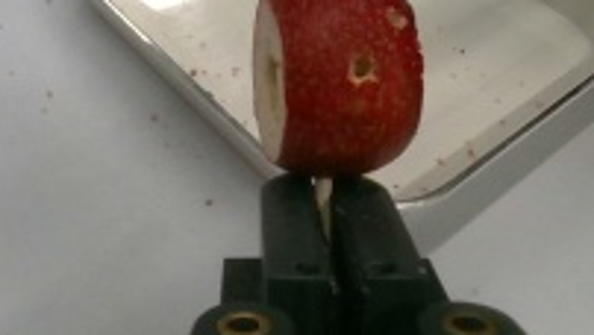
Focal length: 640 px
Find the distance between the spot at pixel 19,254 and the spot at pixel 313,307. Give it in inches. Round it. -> approx 4in
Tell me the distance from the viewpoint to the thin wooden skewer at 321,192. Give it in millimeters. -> 98mm.
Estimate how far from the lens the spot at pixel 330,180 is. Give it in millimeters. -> I'd estimate 99mm.
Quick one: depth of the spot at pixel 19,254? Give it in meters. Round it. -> It's about 0.15m away.
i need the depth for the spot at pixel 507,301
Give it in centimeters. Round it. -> Looks like 16cm.
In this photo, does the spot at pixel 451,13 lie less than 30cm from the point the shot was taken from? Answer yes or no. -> Yes.
